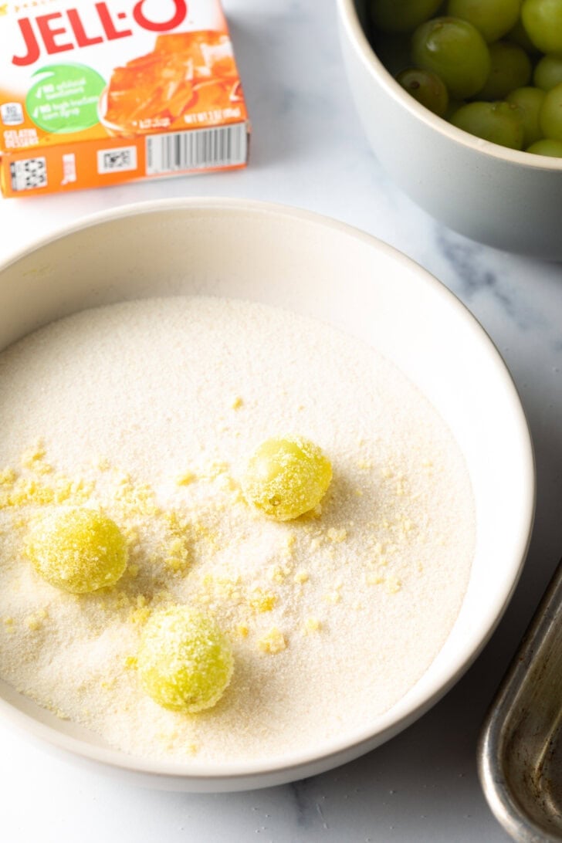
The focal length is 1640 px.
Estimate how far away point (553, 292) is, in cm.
52.9
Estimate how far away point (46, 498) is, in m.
0.458
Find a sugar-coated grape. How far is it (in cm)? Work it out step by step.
Pixel: (184, 660)
Endpoints: (168, 607), (199, 711)
Span in pixels = √((199 - 168)² + (711 - 607)²) = 109 px
True span ≈ 2.8 cm
Distance = focal length · true span / span in pixels = 1640 · 2.8 / 109 = 42.1 cm
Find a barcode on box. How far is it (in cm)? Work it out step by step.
Pixel: (196, 149)
Endpoints: (147, 157), (247, 142)
Span in pixels = √((247 - 147)² + (157 - 142)²) = 101 px
True span ≈ 3.3 cm
Distance = focal length · true span / span in pixels = 1640 · 3.3 / 101 = 53.6 cm
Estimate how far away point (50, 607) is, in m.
0.444
